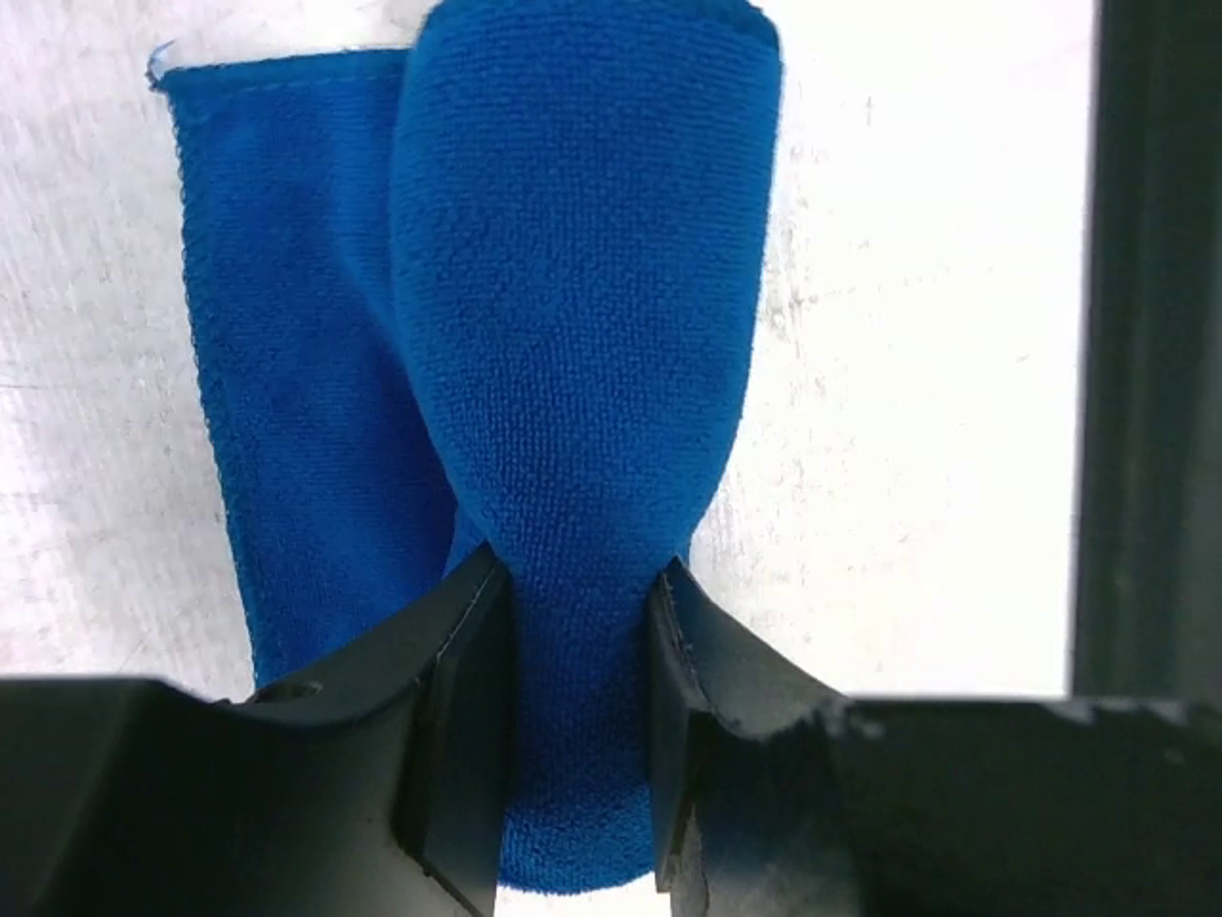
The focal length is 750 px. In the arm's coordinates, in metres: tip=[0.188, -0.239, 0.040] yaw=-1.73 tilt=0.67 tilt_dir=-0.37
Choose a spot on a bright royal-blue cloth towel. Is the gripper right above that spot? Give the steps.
Bright royal-blue cloth towel: at (499, 247)
Spot straight below the gripper: (581, 553)
Error right in the picture ~ -0.015 m
Error up in the picture ~ 0.057 m
Picture right, in the arm's axes = (cos(yaw), sin(yaw)) = (cos(-1.73), sin(-1.73)) = (-0.159, -0.987)
Picture up, in the arm's axes = (-sin(yaw), cos(yaw)) = (0.987, -0.159)
Move = error right * picture right + error up * picture up = -0.015 * (-0.159, -0.987) + 0.057 * (0.987, -0.159) = (0.059, 0.006) m
New position = tip + move = (0.188, -0.239) + (0.059, 0.006) = (0.247, -0.233) m
Distance to move = sqrt(0.059**2 + 0.006**2) = 0.059 m
Lined up (within 0.02 m)? 0.059 >= 0.02, so no
